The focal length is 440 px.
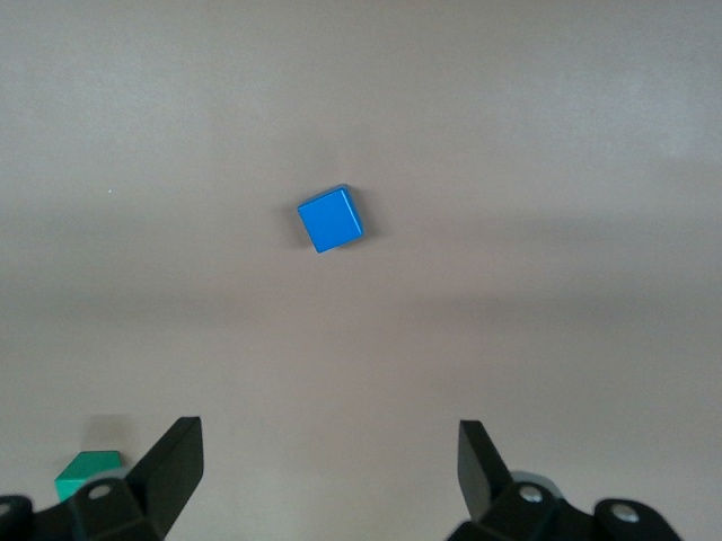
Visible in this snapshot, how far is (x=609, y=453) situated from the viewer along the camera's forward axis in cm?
55.3

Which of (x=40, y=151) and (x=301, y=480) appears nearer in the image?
(x=40, y=151)

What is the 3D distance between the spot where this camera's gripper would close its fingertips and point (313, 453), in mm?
426

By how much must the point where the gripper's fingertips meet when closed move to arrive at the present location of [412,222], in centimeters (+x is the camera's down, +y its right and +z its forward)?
(-11.3, 6.3, 30.4)

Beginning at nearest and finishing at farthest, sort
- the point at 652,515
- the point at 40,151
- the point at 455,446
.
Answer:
1. the point at 652,515
2. the point at 40,151
3. the point at 455,446

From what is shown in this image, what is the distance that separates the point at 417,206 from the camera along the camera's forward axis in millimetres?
463

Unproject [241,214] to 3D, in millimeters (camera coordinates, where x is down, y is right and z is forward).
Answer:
(-61, -130, 465)

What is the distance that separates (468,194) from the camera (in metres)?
0.460

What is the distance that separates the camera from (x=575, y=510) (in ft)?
0.353

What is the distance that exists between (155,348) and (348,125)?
0.337 meters

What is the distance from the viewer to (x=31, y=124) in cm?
43.7

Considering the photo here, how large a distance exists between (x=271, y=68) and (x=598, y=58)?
12.61 inches

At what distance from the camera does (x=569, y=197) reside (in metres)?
0.461

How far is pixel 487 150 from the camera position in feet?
1.467

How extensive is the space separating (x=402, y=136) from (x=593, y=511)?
0.394 m

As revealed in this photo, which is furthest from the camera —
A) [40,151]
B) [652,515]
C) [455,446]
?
[455,446]

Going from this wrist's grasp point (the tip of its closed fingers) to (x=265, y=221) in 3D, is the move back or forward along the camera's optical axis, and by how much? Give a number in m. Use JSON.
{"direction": "forward", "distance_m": 0.303}

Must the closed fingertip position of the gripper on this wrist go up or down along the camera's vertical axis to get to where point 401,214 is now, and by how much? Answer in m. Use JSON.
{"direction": "up", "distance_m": 0.121}

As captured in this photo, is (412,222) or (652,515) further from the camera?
(412,222)

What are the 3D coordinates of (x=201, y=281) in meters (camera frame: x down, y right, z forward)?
(0.010, -0.181, 0.485)

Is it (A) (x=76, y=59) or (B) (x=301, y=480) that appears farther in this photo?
(B) (x=301, y=480)

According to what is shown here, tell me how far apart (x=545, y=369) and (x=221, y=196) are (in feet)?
1.376

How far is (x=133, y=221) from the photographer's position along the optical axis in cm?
46.5

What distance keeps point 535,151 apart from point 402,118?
142 mm

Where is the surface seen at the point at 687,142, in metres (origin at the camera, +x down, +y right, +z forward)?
(-0.134, 0.334, 0.446)

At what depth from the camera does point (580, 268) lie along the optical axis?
0.484m

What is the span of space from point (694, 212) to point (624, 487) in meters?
0.363
